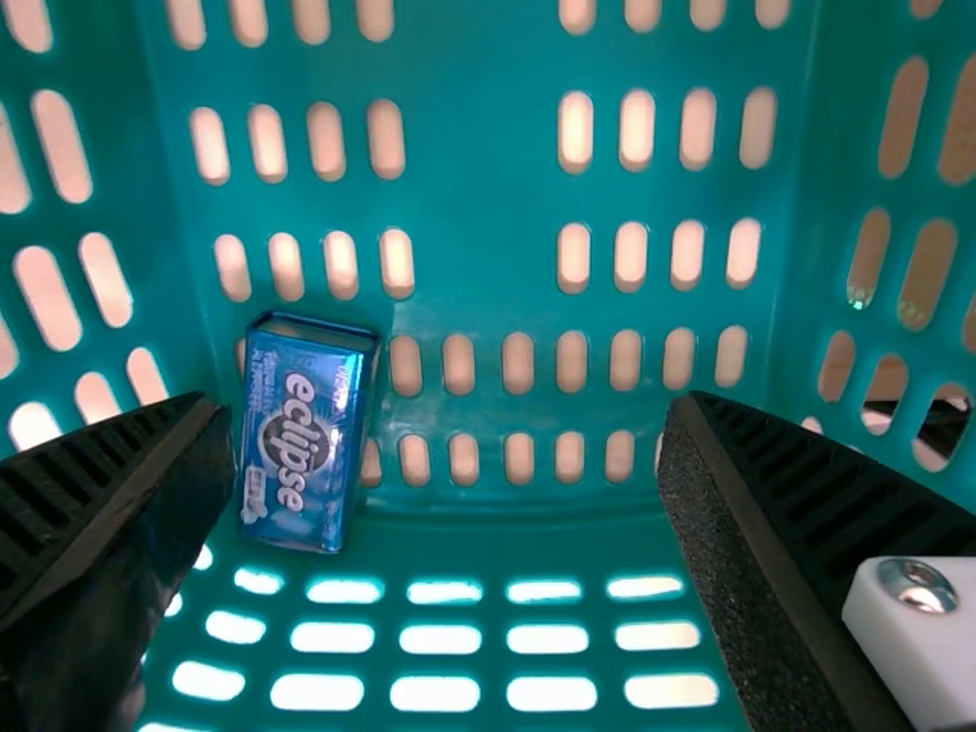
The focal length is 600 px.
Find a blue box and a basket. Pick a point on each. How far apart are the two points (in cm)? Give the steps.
Blue box: pixel (310, 372), depth ~ 18.5 cm
Basket: pixel (590, 209), depth ~ 18.3 cm
Gap across the image ~ 10.0 cm
Depth gap = 18.5 - 18.3 = 0.2 cm
Straight-line distance = sqrt(gap across the image**2 + depth gap**2) = sqrt(10.0**2 + 0.2**2) = 10.0 cm
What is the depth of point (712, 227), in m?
0.18
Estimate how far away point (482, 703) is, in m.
0.17
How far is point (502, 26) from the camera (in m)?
0.16
